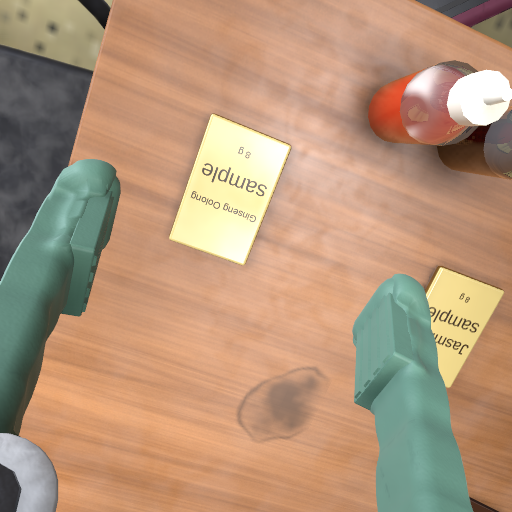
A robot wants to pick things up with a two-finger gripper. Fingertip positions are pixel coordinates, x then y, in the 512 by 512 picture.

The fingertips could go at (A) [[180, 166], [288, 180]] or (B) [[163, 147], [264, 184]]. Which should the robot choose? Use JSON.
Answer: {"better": "A", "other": "finger_hits_object"}

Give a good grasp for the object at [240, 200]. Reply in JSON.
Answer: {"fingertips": [[177, 173], [278, 211]]}

